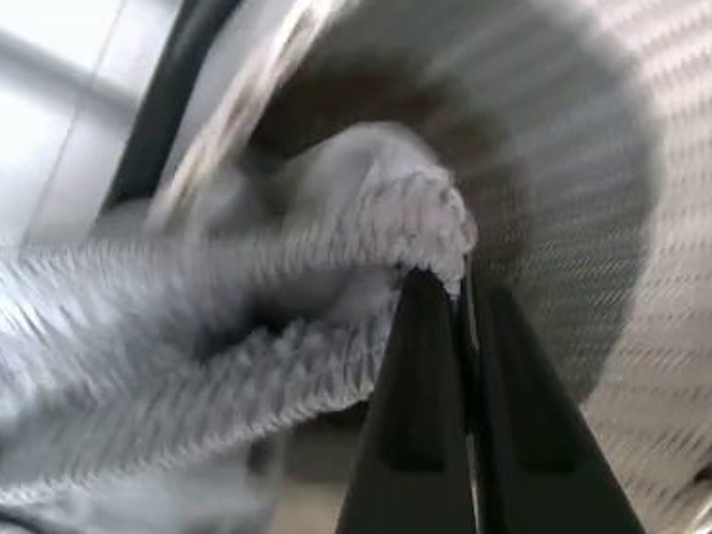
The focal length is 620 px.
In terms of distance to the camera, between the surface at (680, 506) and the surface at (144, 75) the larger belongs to the surface at (144, 75).
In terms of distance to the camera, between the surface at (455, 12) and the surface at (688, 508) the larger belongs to the surface at (455, 12).
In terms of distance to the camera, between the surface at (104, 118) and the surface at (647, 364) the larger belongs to the surface at (104, 118).
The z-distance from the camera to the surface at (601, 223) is 21.2 inches.
